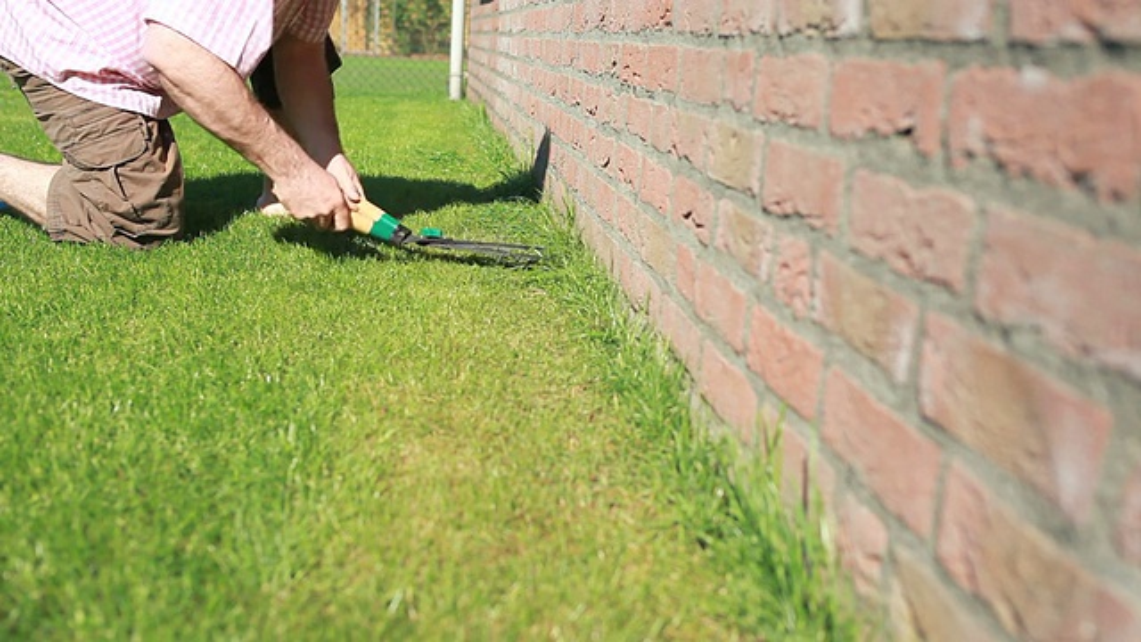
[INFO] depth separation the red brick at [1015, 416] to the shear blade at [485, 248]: 2.6 ft
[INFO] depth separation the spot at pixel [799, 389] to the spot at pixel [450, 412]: 0.7 ft
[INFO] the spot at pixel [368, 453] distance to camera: 4.3 ft
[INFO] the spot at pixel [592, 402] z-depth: 4.6 ft
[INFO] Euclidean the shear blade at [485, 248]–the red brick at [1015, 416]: 2.9 ft
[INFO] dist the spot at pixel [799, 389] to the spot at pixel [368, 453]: 1.3 ft
